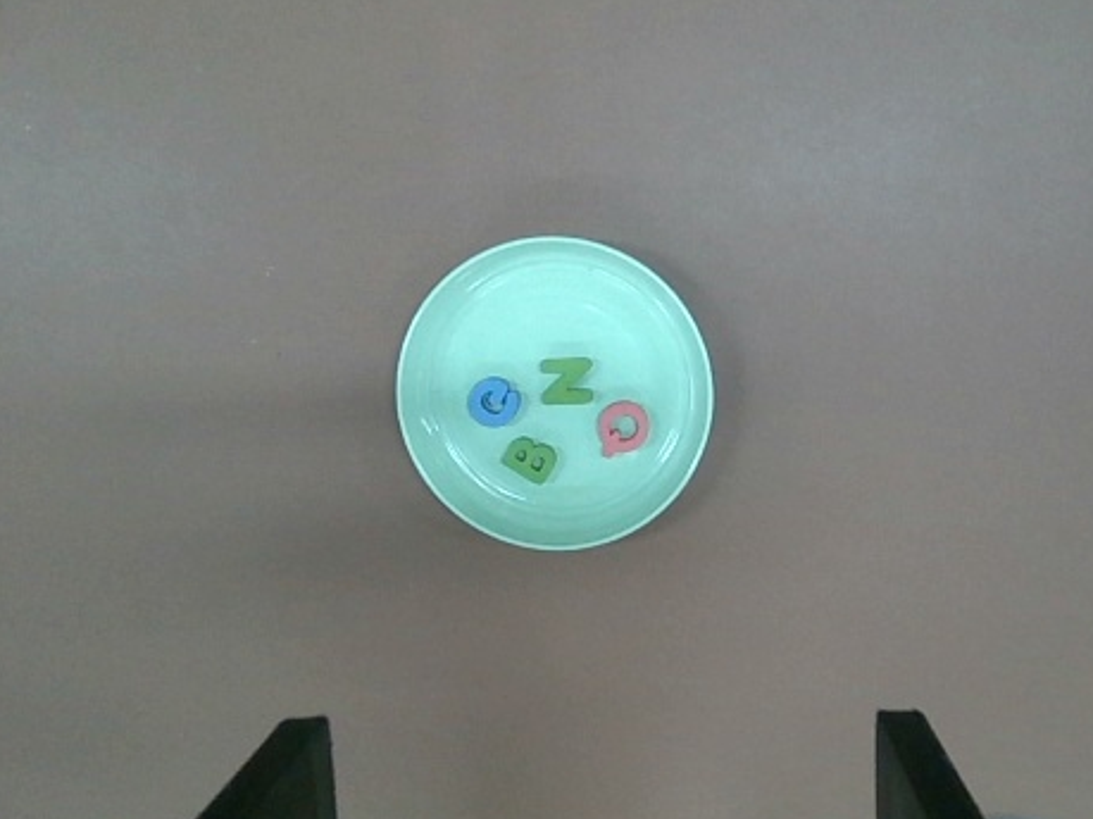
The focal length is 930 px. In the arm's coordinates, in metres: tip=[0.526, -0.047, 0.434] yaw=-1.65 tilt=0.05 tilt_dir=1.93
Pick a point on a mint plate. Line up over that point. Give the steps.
Mint plate: pixel (553, 284)
Where the gripper would land: (673, 394)
Error right in the image ≈ -0.075 m
Error up in the image ≈ 0.071 m
Image right, in the arm's axes = (cos(yaw), sin(yaw)) = (cos(-1.65), sin(-1.65)) = (-0.079, -0.997)
Image up, in the arm's axes = (-sin(yaw), cos(yaw)) = (0.997, -0.079)
Move = error right * image right + error up * image up = -0.075 * (-0.079, -0.997) + 0.071 * (0.997, -0.079) = (0.077, 0.069) m
New position = tip + move = (0.526, -0.047) + (0.077, 0.069) = (0.603, 0.022) m
Length of the move = sqrt(0.077^2 + 0.069^2) = 0.103 m
Lined up already (within 0.02 m)? 0.103 >= 0.02, so no
